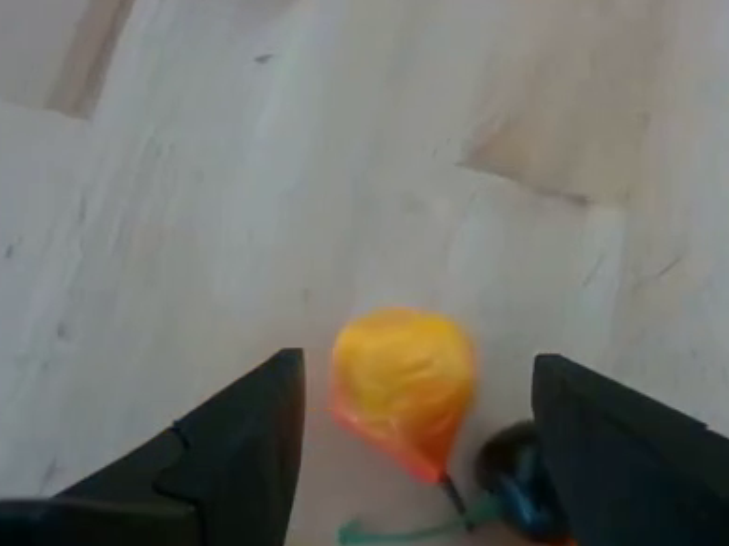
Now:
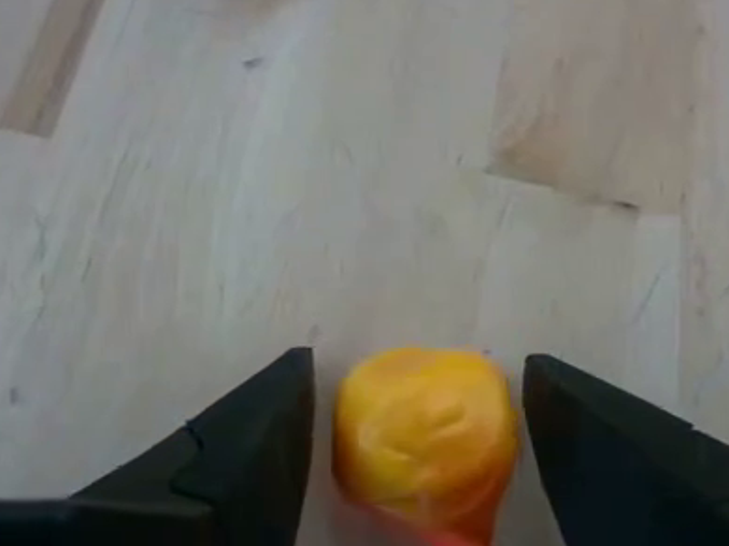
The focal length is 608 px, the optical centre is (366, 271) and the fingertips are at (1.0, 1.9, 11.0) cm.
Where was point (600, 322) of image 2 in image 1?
[548, 297]
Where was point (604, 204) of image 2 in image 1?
[562, 197]
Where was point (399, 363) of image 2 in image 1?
[382, 320]
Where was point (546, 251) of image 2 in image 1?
[508, 235]
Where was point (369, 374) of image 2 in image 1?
[359, 326]
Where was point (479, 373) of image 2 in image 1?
[446, 331]
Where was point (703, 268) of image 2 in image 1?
[640, 256]
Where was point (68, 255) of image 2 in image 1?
[105, 220]
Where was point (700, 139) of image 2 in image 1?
[651, 143]
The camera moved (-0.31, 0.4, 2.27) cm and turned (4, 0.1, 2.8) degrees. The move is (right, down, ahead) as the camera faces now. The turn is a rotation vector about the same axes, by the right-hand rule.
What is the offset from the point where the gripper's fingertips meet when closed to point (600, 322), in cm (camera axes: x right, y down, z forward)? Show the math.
Same point in image 1: (548, 297)
Lens distortion: small
Corrected for the turn = (548, 297) rotated by (-4, -0.1, -2.8) degrees = (550, 331)
Shift in x = 550 - 600 = -50 px
Pixels from centre = 550 - 366 = 184 px
Depth = (focal length * move right - pixels from centre * move ahead) / shift = (608 * (-0.31) - 184 * 2.27) / (-50) = (-188.48 - 417.68) / (-50) = -606.16 / (-50) = 12.1 cm
Right of the camera = (x - centre x) * depth / focal length = (600 - 366) * 12.1 / 608 = 4.7 cm
Down from the camera = (y - centre y) * depth / focal length = (322 - 271) * 12.1 / 608 = 1.0 cm
Offset = (right, down, depth) - fingertips = (4.7, 1.0, 12.1) - (1.0, 1.9, 11.0) = (3.7, -0.9, 1.1) cm
Between the fingers? maybe
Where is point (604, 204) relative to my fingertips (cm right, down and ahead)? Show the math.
Same point in image 1: (562, 197)
Lens distortion: small
Corrected for the turn = (562, 197) rotated by (-4, -0.1, -2.8) degrees = (557, 230)
Shift in x = 557 - 604 = -47 px
Pixels from centre = 557 - 366 = 191 px
Depth = (focal length * move right - pixels from centre * move ahead) / shift = (608 * (-0.31) - 191 * 2.27) / (-47) = (-188.48 - 433.57) / (-47) = -622.05 / (-47) = 13.2 cm
Right of the camera = (x - centre x) * depth / focal length = (604 - 366) * 13.2 / 608 = 5.2 cm
Down from the camera = (y - centre y) * depth / focal length = (204 - 271) * 13.2 / 608 = -1.5 cm
Offset = (right, down, depth) - fingertips = (5.2, -1.5, 13.2) - (1.0, 1.9, 11.0) = (4.2, -3.4, 2.2) cm
Between the fingers? no
